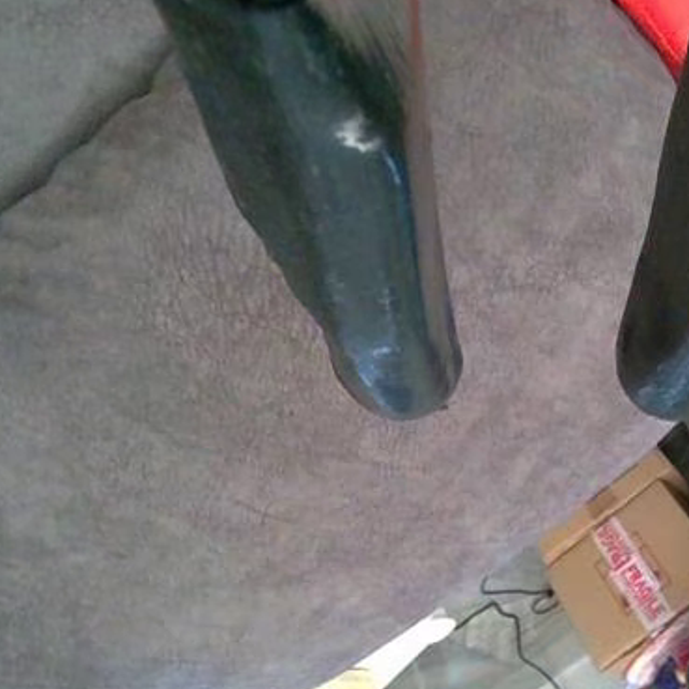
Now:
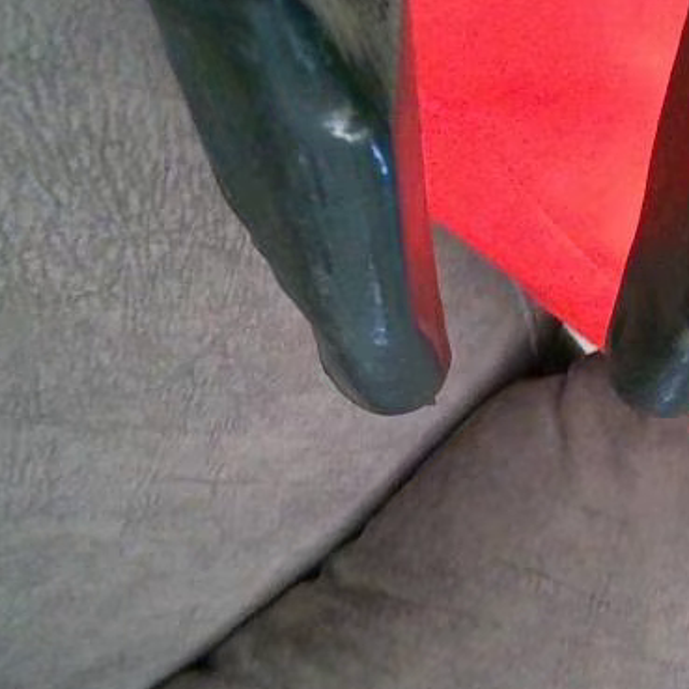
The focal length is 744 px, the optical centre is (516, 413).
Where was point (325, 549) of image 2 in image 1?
[145, 60]
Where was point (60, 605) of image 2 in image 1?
out of view
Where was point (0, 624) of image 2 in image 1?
out of view
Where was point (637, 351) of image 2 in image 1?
on the gripper
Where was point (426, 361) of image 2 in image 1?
on the gripper
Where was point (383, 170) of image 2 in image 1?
on the gripper
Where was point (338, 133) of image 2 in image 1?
on the gripper
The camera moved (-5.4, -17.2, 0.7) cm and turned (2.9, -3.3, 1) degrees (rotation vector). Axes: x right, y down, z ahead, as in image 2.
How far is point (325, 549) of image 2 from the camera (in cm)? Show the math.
In image 1: (145, 60)
Lens distortion: small
Without the rotation = (145, 60) rotated by (-2.9, 3.3, -1) degrees = (199, 119)
Shift in y = 119 − 549 = -430 px
Pixels from centre = 119 − 413 = -294 px
Depth = (focal length × move down − pixels from centre × move ahead) ÷ shift = (744 × (-17.2) − (-294) × 0.7) ÷ (-430) = (-12796.8 − (-205.8)) ÷ (-430) = -12591 ÷ (-430) = 29.3 cm
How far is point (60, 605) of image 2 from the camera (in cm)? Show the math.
In image 1: out of view, so can't triangulate
Depth by eye ≈ 23.9 cm
